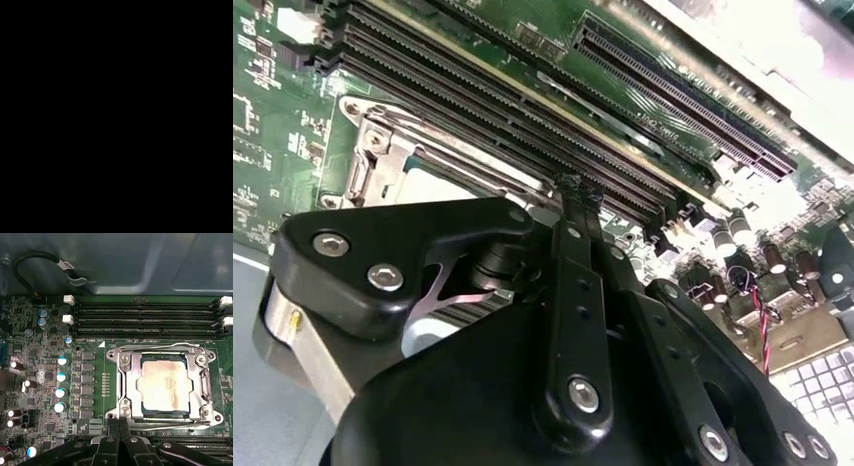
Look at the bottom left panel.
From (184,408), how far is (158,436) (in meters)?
0.033

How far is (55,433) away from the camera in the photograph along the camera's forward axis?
0.164 meters

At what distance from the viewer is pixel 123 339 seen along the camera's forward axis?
186mm

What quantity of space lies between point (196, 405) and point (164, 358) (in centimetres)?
4.9

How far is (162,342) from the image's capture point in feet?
0.610

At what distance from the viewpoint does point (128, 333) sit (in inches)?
7.30

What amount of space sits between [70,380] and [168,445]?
0.102 metres

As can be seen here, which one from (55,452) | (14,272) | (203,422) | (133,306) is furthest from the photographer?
(133,306)

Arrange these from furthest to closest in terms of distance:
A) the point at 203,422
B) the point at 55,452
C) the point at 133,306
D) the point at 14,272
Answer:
the point at 133,306, the point at 203,422, the point at 14,272, the point at 55,452

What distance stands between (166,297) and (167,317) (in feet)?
0.074

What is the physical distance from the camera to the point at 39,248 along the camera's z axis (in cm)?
13.9

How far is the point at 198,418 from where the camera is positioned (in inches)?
6.53

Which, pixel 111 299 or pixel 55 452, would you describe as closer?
pixel 55 452

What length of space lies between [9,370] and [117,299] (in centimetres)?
12.5

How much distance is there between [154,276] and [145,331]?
0.050m

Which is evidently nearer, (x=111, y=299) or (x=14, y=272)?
(x=14, y=272)

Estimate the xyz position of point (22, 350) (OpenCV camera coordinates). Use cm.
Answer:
(-9.1, 0.1, 18.0)

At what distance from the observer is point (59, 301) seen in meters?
0.194

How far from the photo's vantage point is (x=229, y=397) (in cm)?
17.8

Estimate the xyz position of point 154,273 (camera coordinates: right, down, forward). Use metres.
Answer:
(0.033, -0.066, 0.168)

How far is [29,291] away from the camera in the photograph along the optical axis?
18.6cm

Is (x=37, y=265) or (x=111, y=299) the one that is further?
(x=111, y=299)

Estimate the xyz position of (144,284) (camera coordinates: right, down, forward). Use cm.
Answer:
(2.7, -6.2, 18.7)
